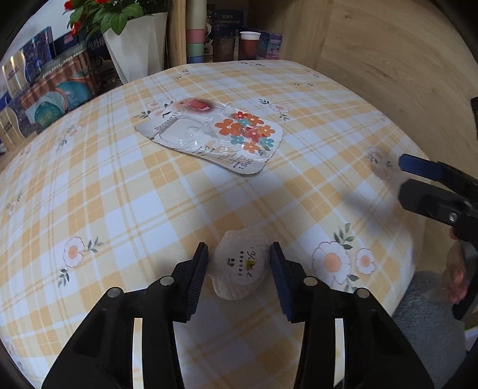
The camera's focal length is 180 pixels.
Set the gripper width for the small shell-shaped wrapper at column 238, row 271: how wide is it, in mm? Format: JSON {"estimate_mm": 39}
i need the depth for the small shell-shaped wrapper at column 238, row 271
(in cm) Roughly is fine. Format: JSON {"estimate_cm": 11}
